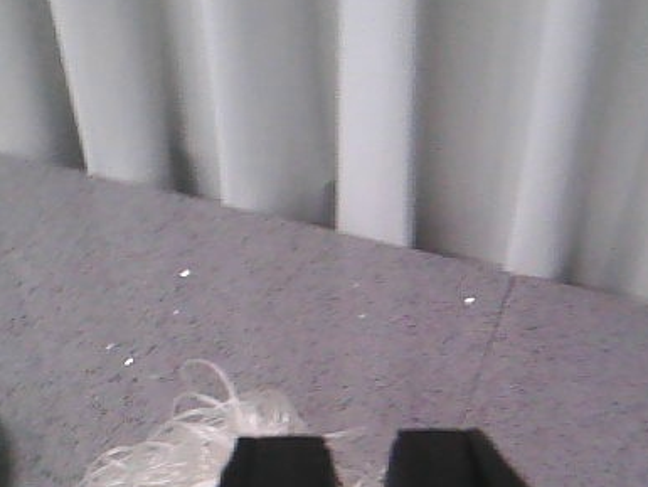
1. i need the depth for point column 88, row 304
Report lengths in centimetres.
Approximately 62.8 centimeters
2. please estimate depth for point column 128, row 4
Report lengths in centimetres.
Approximately 68.7 centimeters
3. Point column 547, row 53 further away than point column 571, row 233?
No
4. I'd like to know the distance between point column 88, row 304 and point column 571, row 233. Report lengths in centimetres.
Approximately 37.7 centimeters
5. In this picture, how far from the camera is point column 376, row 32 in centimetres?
Approximately 60.0 centimeters
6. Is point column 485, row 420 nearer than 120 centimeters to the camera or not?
Yes
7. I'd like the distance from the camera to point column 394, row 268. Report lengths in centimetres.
Approximately 66.8 centimeters
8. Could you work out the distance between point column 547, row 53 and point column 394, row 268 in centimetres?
Approximately 20.5 centimeters
